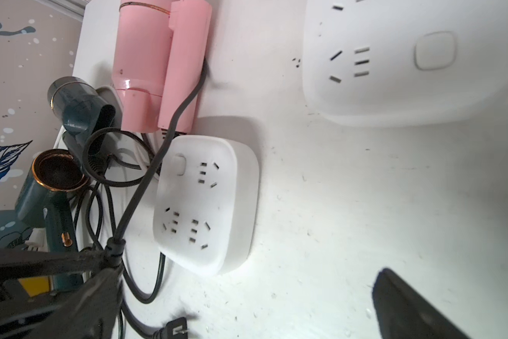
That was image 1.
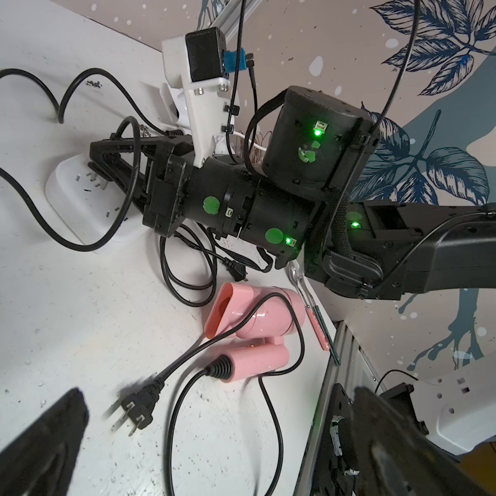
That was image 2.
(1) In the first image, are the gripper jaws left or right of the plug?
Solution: right
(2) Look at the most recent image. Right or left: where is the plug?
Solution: left
